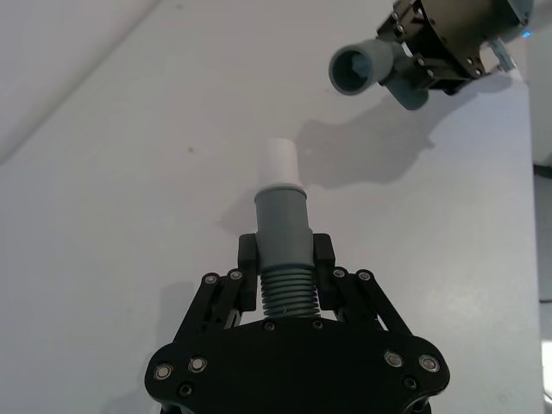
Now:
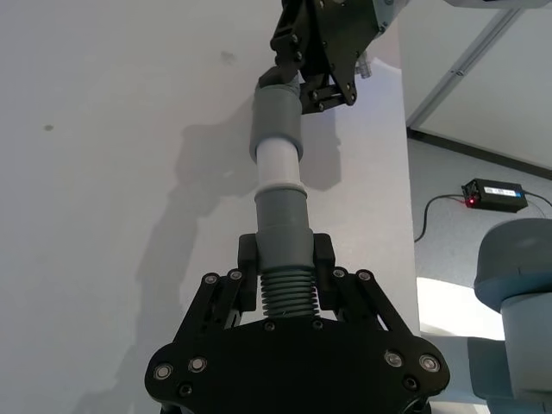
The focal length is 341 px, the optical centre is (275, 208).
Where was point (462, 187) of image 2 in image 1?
out of view
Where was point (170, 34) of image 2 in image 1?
[287, 75]
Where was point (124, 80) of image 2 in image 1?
[247, 115]
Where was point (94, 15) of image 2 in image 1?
[228, 66]
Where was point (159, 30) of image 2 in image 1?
[279, 73]
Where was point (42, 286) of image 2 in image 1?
[172, 276]
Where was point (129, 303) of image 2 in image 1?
hidden
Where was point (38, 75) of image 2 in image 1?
[184, 113]
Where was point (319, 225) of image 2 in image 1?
[423, 249]
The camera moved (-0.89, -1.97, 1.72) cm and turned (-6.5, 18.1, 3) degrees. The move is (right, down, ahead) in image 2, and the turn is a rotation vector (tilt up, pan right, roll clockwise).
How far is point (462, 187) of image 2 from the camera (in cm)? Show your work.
Same point in image 1: out of view, so can't triangulate
Estimated depth ≈ 175.5 cm
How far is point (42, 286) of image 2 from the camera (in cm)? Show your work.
Same point in image 1: (172, 276)
Lens distortion: small
Without the rotation = (172, 276) rotated by (6.5, -18.1, -3) degrees = (44, 253)
Shift in y = 253 - 286 = -33 px
Pixels from centre = 253 - 208 = 45 px
Depth = (focal length · move down - pixels from centre · move ahead) / shift = (341 · (-1.97) - 45 · 1.72) / (-33) = (-671.77 - 77.4) / (-33) = -749.17 / (-33) = 22.7 cm
